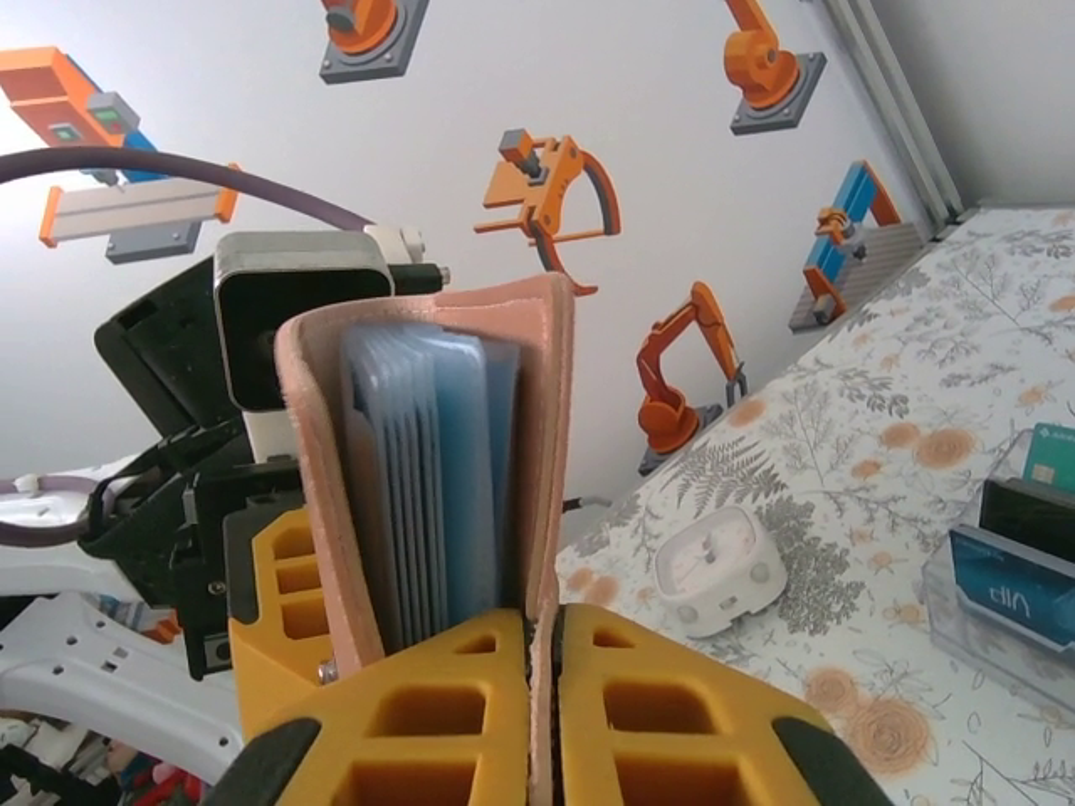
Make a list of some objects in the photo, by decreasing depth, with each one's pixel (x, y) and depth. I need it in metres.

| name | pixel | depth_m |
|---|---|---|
| white alarm clock | [724, 566] | 0.470 |
| clear plastic card stand | [1030, 670] | 0.335 |
| blue card | [1028, 591] | 0.327 |
| blue card | [472, 575] | 0.089 |

